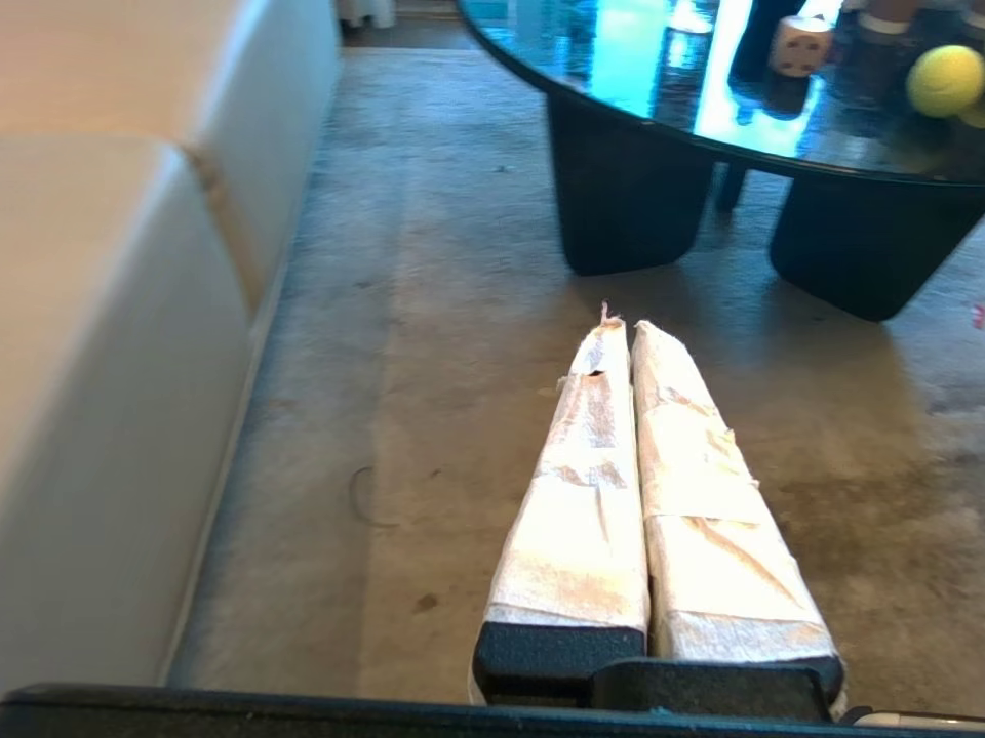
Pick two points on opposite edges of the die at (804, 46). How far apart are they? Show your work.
Actual size ≈ 5.8 cm
Edges: (773, 41), (828, 51)
Apparent size = √((828 - 773)² + (51 - 41)²) = 56 px
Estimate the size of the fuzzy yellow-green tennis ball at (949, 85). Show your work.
Actual size ≈ 6.8 cm
Edges: (931, 49), (962, 110)
Apparent size = √((962 - 931)² + (110 - 49)²) = 68 px
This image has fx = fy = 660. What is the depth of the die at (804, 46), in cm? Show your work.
Distance from the camera = focal length × actual size / apparent size = 660 × 5.8 / 56 = 68.4 cm
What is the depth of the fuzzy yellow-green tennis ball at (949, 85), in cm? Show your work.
Distance from the camera = focal length × actual size / apparent size = 660 × 6.8 / 68 = 66.0 cm
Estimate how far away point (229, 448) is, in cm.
68.5
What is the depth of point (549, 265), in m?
1.154
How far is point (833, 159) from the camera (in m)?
0.605
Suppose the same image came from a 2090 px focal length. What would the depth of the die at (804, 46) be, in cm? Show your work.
Distance from the camera = focal length × actual size / apparent size = 2090 × 5.8 / 56 = 216.5 cm
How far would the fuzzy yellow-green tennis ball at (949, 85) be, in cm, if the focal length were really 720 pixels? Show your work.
Distance from the camera = focal length × actual size / apparent size = 720 × 6.8 / 68 = 72.0 cm
